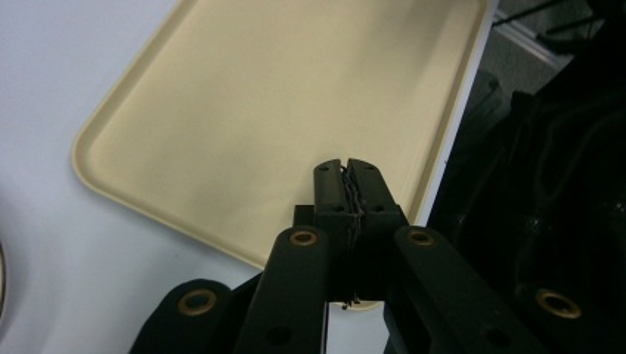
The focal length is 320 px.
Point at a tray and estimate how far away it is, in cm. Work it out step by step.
Location: (267, 87)
Opposite edges: (80, 133), (446, 133)
Apparent span = 446 - 80 = 366 px
Real span ≈ 30.6 cm
Distance = focal length · real span / apparent span = 320 · 30.6 / 366 = 26.8 cm
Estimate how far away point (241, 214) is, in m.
0.252
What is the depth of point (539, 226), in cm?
27.1
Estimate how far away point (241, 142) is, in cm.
26.7
